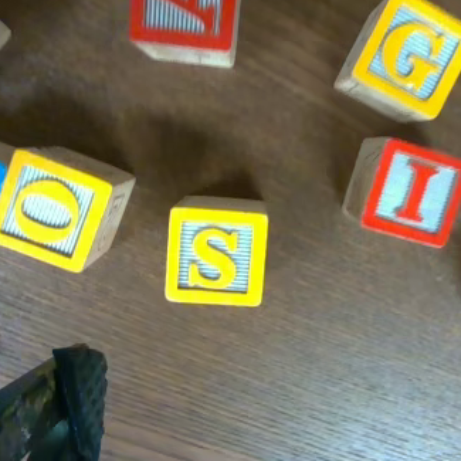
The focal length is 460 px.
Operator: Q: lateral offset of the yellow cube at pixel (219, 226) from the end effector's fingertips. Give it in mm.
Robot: Just about 23 millimeters to the left.
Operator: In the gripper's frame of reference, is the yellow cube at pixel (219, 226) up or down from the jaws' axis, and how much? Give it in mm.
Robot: Moving 3 millimeters up aligns it.
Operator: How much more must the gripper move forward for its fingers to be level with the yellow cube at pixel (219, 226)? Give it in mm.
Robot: Looks like 57 millimeters.
